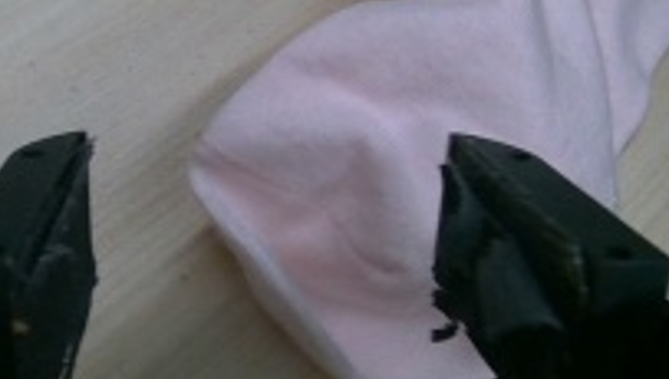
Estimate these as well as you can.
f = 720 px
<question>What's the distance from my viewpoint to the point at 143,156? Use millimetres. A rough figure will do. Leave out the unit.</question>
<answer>137</answer>
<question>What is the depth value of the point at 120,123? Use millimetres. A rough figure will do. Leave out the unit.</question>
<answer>138</answer>
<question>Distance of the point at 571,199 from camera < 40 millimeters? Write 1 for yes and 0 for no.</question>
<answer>0</answer>
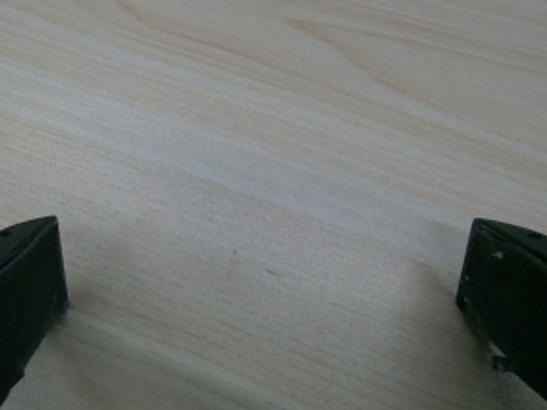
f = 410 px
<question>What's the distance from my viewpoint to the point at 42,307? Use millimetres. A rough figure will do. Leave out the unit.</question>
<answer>71</answer>
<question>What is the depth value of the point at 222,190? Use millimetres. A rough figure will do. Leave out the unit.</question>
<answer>111</answer>
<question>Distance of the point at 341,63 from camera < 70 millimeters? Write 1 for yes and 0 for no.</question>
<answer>0</answer>
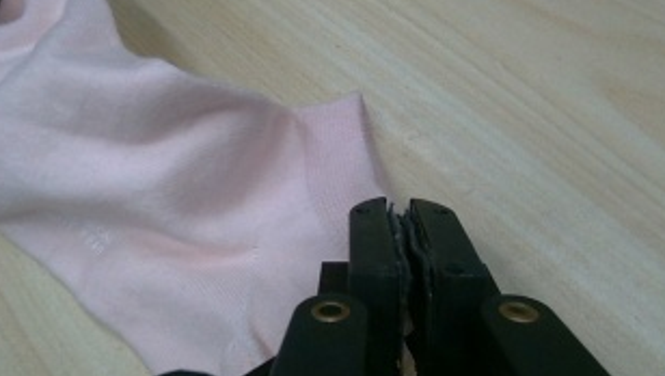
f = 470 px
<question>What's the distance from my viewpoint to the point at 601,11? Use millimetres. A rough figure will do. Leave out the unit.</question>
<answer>143</answer>
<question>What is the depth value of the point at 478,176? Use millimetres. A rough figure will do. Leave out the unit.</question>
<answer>127</answer>
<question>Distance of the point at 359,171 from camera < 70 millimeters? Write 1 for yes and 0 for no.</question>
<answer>0</answer>
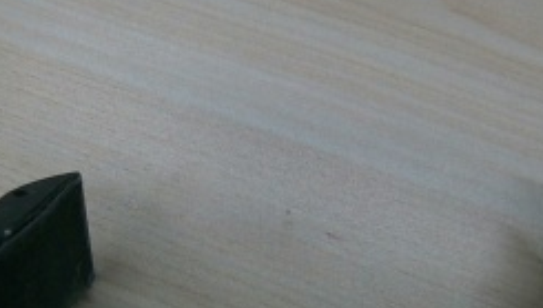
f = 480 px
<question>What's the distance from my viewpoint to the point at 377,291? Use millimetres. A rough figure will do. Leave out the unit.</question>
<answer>95</answer>
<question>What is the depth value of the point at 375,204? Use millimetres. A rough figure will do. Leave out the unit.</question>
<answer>104</answer>
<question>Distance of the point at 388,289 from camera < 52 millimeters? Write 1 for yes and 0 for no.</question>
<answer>0</answer>
